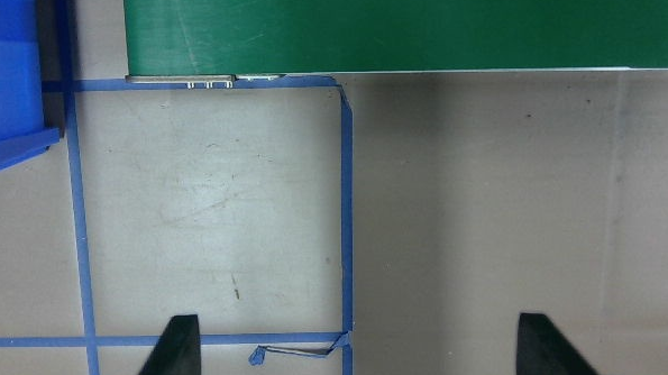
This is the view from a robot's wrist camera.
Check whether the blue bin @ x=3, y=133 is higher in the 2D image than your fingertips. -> Yes.
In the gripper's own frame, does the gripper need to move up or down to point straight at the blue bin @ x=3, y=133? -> Up.
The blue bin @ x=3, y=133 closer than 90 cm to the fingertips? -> Yes.
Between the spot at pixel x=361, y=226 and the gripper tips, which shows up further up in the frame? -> The spot at pixel x=361, y=226.
